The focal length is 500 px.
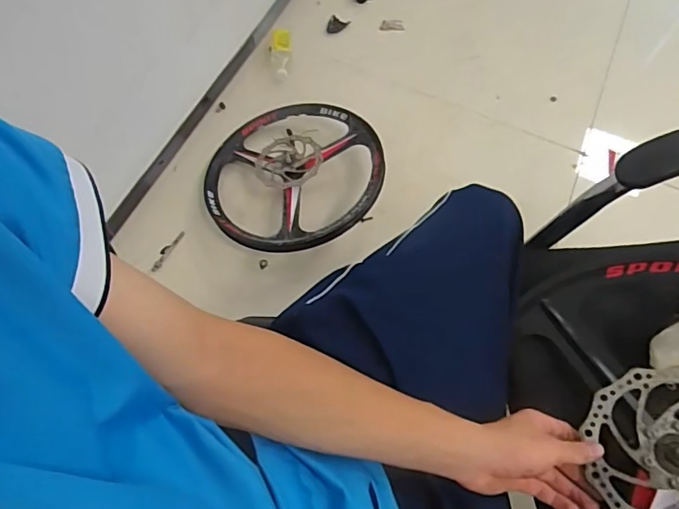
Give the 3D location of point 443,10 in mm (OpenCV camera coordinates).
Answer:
(313, -733, 1512)

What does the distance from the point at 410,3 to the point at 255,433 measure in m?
1.465

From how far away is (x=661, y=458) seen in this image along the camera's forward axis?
0.453 metres

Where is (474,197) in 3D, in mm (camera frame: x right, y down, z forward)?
(176, -74, 655)

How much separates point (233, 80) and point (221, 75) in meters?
0.037

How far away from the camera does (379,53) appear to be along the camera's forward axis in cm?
140.1

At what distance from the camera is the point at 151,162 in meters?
1.173

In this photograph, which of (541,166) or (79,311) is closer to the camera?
(79,311)

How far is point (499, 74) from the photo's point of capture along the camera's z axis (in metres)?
1.390

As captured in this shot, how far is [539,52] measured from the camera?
1.429 m

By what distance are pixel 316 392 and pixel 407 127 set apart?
1.067 m

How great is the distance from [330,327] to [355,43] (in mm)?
1133

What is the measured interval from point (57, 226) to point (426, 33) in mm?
1424

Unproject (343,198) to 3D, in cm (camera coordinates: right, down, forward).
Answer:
(1.1, -14.2, 127.2)

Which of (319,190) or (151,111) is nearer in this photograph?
(151,111)

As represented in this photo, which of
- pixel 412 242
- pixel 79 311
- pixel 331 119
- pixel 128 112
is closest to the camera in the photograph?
pixel 79 311

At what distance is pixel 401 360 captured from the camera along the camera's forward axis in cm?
56.7

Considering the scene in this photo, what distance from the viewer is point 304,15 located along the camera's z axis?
1458 millimetres

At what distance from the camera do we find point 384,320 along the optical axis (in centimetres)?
56.2

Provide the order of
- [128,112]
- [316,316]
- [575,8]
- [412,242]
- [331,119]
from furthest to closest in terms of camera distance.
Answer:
[575,8]
[331,119]
[128,112]
[412,242]
[316,316]

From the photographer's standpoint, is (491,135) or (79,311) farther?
(491,135)

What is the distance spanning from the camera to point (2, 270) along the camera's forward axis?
22.5cm

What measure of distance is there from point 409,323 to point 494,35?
3.938ft
